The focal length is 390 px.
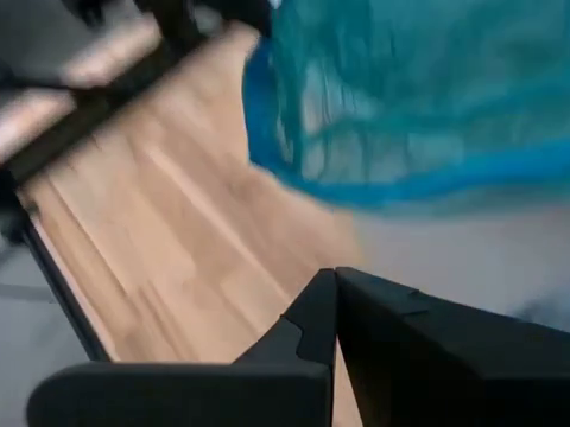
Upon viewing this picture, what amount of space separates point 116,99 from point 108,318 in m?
0.340

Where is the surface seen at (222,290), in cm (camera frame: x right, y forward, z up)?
(-7.1, 44.5, -8.8)

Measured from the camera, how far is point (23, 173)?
593 millimetres

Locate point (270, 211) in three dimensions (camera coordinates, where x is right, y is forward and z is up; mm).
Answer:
(-18, 478, 2)

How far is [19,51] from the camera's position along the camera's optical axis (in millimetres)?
2220

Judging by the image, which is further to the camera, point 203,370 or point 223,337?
point 223,337

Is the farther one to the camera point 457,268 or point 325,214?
point 325,214

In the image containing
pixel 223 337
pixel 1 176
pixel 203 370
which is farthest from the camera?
pixel 1 176

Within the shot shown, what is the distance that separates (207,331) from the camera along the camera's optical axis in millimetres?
426

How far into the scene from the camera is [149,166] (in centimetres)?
55.9

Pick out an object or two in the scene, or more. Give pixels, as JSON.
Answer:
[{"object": "teal liner", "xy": [463, 95]}]

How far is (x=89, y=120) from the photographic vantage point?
2.015ft

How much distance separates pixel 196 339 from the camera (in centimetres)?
42.5

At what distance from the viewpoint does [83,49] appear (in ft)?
6.786

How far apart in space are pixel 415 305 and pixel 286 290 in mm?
359

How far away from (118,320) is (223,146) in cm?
26.2

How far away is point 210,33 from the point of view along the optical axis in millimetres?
653
